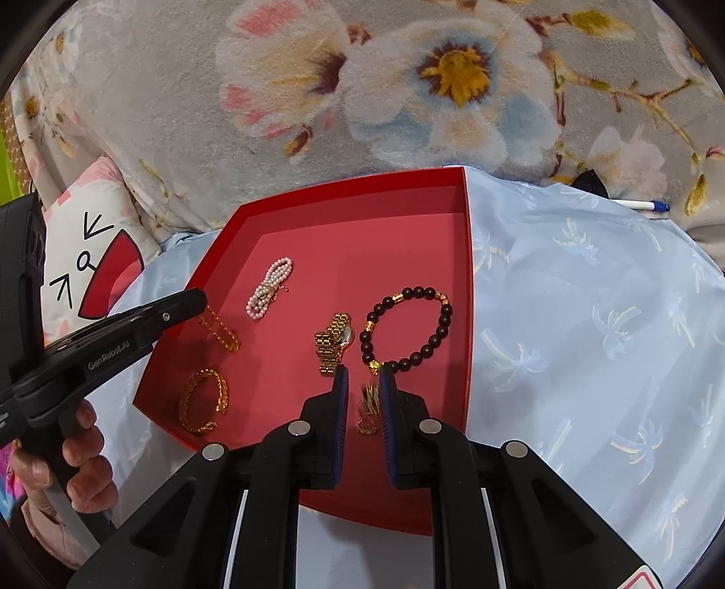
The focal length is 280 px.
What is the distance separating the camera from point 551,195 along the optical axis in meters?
0.229

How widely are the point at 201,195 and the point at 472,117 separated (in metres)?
0.412

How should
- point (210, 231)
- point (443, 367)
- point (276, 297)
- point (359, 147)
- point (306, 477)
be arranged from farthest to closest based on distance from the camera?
point (210, 231), point (359, 147), point (276, 297), point (443, 367), point (306, 477)

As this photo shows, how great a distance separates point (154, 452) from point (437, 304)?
28.1cm

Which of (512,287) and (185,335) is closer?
(512,287)

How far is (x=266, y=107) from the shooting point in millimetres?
247

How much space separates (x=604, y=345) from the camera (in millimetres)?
135

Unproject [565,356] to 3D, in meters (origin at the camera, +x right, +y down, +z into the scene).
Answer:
(0.131, 0.034, 0.146)

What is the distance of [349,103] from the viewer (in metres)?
0.237

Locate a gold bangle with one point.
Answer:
(202,403)

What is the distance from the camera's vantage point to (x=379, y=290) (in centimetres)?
21.6

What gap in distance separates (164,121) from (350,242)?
337 mm

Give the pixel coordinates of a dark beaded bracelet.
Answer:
(408, 326)

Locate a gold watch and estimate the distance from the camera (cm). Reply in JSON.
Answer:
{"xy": [334, 342], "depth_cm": 19.1}

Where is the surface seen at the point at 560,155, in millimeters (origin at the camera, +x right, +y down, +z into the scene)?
(216, -165, 221)

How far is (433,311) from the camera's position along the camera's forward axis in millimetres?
190

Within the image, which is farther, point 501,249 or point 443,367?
point 501,249

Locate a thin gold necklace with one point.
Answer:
(368, 406)

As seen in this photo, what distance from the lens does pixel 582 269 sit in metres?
0.168

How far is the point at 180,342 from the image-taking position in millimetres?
217

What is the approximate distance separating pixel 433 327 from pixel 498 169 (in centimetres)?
21.4
